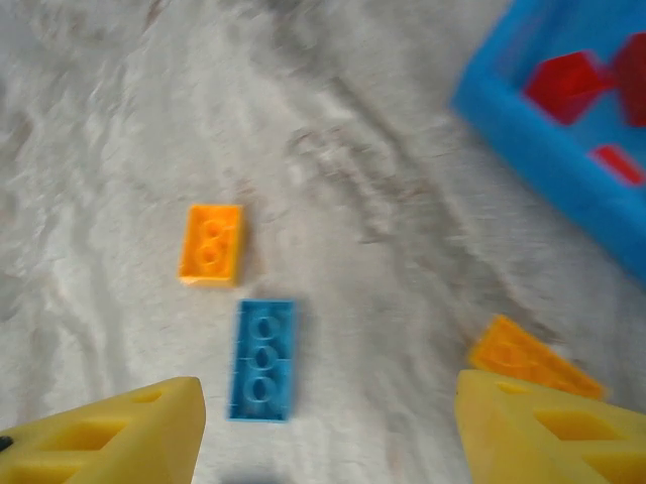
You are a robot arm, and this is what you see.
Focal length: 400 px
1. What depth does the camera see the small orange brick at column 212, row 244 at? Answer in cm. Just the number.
23.7
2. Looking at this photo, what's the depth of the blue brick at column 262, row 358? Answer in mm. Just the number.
213
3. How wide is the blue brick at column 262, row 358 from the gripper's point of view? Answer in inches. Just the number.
1.3
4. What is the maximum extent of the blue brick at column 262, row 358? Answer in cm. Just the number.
6.3
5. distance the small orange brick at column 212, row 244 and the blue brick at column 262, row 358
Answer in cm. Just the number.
7.4
